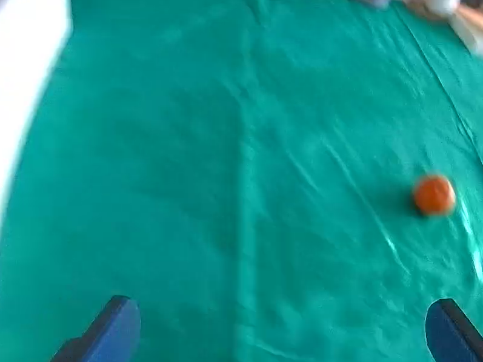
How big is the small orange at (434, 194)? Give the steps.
Physical size ≈ 3.2 cm
Edge pixels: (434, 174), (434, 215)
Size in pixels = 215 − 174 = 41 px
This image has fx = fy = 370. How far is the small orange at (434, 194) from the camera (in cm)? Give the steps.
Depth = focal length × physical size ÷ size in pixels = 370 × 3.2 ÷ 41 = 28.9 cm
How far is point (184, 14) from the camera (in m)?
0.380
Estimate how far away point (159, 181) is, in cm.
24.8
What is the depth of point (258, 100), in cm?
31.6
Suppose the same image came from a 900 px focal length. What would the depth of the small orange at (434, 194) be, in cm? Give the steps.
Depth = focal length × physical size ÷ size in pixels = 900 × 3.2 ÷ 41 = 70.2 cm
